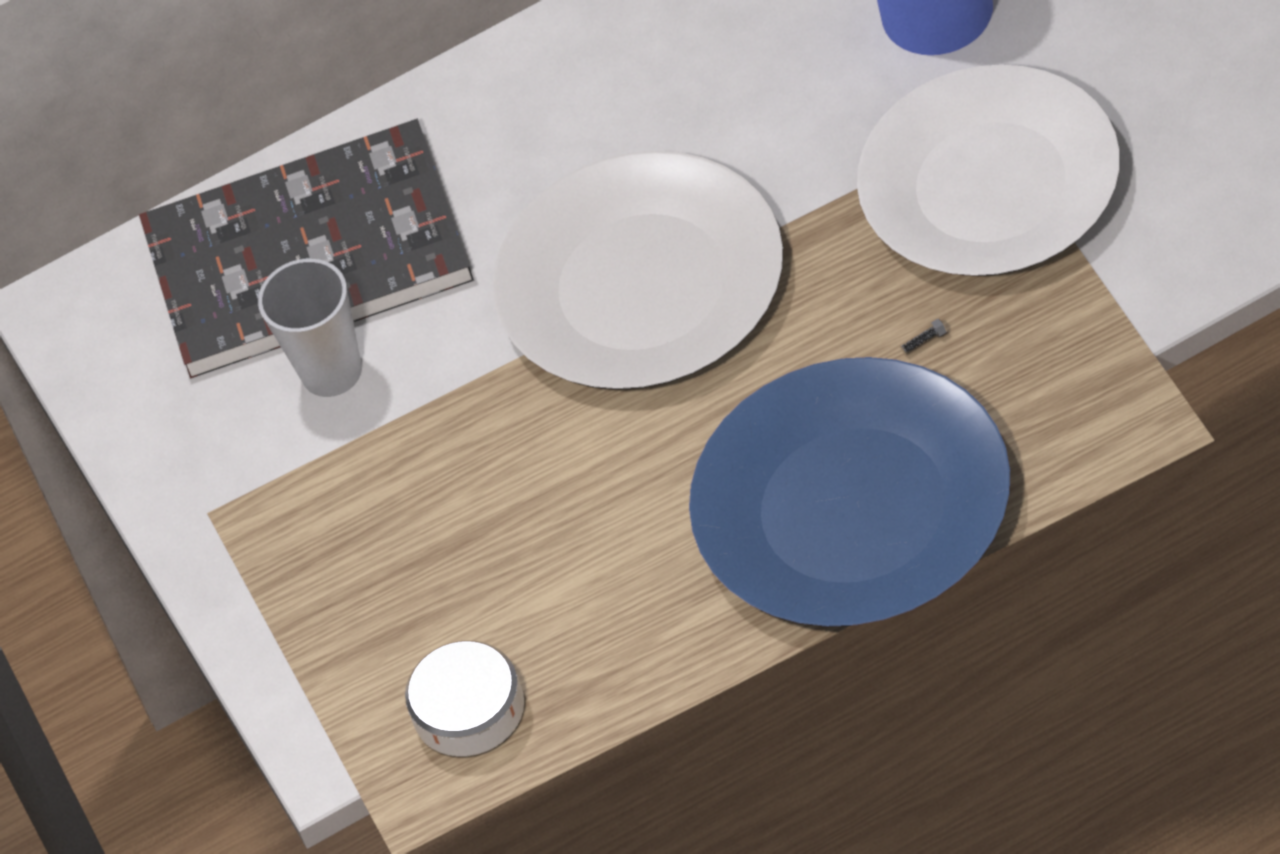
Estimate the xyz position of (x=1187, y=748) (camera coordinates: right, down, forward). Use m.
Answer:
(0.492, 0.289, 4.911)

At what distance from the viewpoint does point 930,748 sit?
4.959m

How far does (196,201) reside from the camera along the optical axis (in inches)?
172.51

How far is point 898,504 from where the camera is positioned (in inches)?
161.78

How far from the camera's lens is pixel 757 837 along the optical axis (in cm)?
493.8

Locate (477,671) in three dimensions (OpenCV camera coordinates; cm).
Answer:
(-12.1, 18.1, 405.3)

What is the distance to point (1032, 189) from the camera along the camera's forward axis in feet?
13.967

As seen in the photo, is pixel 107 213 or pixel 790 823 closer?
pixel 107 213

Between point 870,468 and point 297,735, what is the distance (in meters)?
0.477

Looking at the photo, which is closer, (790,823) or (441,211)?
(441,211)

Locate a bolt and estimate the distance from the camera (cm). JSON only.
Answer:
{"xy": [925, 335], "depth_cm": 418.8}

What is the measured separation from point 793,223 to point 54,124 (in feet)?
2.092

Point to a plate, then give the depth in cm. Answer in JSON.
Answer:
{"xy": [988, 169], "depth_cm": 427.6}

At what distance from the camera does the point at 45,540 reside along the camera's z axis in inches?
207.59

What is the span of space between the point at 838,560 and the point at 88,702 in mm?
1267

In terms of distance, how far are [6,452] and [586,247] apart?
120.1 cm

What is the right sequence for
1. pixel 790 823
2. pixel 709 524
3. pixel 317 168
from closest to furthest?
pixel 709 524 < pixel 317 168 < pixel 790 823

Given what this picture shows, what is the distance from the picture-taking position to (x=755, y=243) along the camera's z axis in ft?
13.982

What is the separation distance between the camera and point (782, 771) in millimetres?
4973
